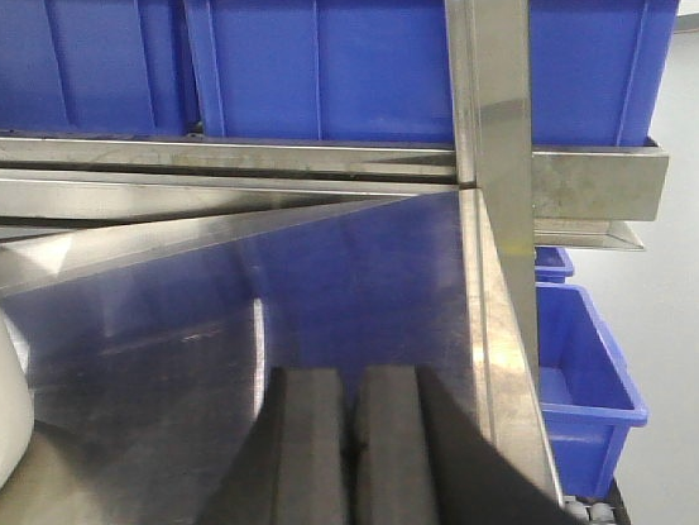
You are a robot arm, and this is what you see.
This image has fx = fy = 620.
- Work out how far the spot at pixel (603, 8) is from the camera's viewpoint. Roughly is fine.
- Estimated at 54 centimetres.
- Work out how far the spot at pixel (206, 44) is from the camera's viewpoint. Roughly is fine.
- Estimated at 58 centimetres.
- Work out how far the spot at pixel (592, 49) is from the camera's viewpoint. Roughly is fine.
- Estimated at 56 centimetres.
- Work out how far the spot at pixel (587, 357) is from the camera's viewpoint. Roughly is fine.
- Estimated at 112 centimetres.
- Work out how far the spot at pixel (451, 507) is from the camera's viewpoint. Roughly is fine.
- Estimated at 8 centimetres.
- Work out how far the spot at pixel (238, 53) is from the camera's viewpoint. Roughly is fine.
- Estimated at 58 centimetres.
